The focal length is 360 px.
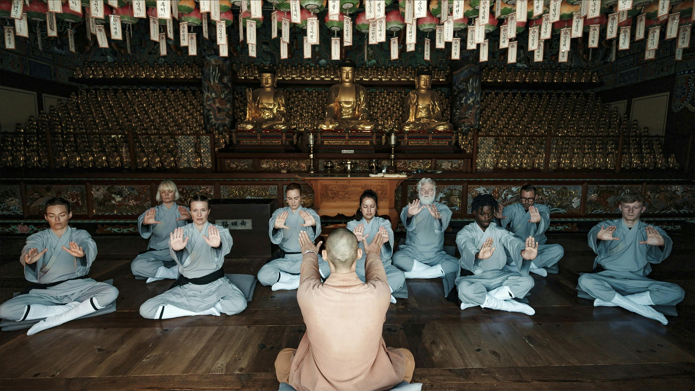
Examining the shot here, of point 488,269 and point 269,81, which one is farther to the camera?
point 269,81

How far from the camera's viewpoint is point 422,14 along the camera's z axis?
4.27 meters

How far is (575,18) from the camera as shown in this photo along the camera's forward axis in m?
4.66

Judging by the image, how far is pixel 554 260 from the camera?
445 cm

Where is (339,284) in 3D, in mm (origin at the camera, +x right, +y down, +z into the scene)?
(-40, 461, 1874)

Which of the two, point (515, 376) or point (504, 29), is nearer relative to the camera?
point (515, 376)

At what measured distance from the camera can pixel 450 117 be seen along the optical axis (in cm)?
926

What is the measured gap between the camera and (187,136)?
717 centimetres

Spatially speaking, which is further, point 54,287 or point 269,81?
point 269,81

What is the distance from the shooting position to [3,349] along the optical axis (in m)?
2.79

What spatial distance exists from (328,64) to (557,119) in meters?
6.19

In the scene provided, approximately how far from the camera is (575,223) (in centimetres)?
664

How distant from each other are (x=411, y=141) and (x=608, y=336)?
17.6 ft

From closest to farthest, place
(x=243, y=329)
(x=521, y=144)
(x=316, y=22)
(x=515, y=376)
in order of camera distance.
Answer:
(x=515, y=376), (x=243, y=329), (x=316, y=22), (x=521, y=144)

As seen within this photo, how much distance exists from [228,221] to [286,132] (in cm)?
331

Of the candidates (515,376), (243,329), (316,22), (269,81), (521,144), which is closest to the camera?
(515,376)

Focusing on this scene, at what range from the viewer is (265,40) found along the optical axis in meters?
10.1

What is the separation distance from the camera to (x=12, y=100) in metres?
7.63

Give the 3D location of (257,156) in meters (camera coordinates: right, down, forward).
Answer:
(-1.86, -0.81, 7.46)

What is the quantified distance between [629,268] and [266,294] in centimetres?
373

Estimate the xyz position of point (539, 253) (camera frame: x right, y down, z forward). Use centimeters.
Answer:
(240, 73, 450)

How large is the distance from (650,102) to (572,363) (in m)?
8.35

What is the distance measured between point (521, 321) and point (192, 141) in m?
6.49
